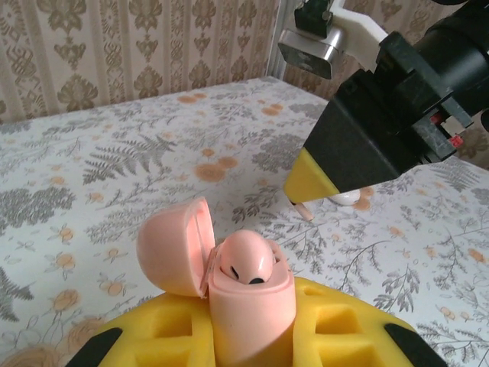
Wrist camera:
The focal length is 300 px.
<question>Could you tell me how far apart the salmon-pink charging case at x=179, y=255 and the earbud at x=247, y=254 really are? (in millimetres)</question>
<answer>15 mm</answer>
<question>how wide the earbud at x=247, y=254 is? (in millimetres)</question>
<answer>13 mm</answer>
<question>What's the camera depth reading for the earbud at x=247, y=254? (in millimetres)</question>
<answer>67 mm</answer>
